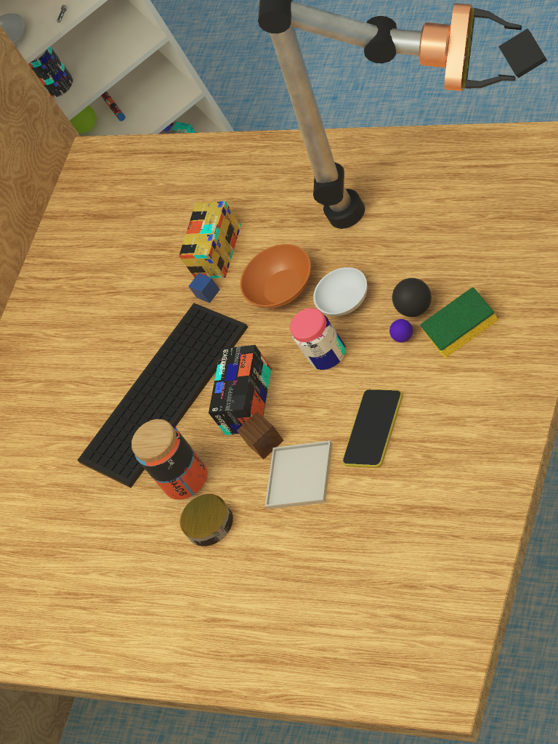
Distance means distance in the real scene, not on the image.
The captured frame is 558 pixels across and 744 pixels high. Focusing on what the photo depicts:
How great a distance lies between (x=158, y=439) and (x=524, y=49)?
87.3cm

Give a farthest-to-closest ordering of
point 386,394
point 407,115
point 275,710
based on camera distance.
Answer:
1. point 407,115
2. point 386,394
3. point 275,710

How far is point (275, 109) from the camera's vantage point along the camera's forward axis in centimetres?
511.8

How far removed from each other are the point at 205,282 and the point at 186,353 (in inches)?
5.52

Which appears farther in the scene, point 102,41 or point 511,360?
point 102,41

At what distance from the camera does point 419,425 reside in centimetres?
360.8

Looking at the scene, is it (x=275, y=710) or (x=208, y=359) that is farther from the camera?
(x=208, y=359)

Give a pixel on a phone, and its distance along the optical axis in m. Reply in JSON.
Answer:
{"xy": [373, 428], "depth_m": 3.632}

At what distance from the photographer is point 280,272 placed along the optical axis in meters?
3.918

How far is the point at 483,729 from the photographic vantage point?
13.085 ft

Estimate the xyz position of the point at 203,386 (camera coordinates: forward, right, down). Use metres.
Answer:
(3.836, -0.133, 0.026)

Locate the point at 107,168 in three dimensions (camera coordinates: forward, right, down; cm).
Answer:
(425.8, -33.3, -39.4)

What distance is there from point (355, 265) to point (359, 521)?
1.741 ft

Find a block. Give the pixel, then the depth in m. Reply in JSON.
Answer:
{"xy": [522, 53], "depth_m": 3.546}

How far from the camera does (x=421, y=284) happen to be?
3.704 metres

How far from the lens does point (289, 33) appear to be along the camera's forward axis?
354.6 cm

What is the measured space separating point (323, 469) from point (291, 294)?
390mm

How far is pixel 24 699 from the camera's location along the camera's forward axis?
4.241 metres

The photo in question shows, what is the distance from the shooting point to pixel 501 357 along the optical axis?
3620 millimetres
